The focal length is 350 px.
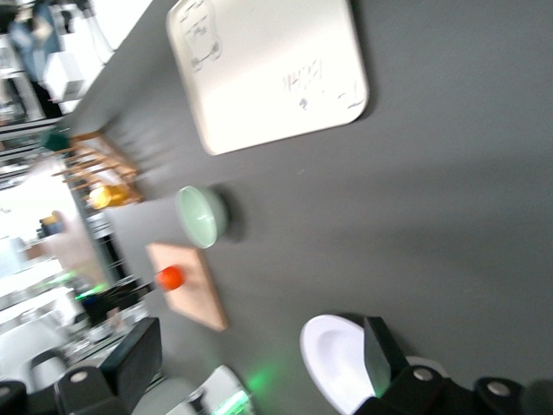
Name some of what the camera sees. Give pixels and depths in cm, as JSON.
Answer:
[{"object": "plate", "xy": [334, 358], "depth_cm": 61.3}, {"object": "orange", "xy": [170, 277], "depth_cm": 99.5}]

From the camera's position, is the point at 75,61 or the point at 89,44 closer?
the point at 89,44

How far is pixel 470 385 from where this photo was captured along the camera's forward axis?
43.9 centimetres

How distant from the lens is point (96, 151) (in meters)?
1.089

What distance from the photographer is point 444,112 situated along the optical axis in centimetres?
34.9

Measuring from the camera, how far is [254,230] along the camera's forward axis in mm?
675

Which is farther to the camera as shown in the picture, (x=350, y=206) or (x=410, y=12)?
(x=350, y=206)

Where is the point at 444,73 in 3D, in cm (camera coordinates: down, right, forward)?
(-13.2, 16.5, 33.5)

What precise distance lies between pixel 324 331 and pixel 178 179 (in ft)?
1.624

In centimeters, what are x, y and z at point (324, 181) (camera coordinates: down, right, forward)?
(-3.8, 6.8, 50.0)

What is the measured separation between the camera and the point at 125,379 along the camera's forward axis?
0.118 metres

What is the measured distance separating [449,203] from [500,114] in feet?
0.345

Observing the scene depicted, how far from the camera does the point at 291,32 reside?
0.448m

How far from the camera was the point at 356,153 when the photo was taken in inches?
17.45

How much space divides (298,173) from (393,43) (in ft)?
0.747

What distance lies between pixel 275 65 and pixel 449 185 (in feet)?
0.930

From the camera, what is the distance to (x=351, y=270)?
522 mm

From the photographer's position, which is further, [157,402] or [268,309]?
[157,402]
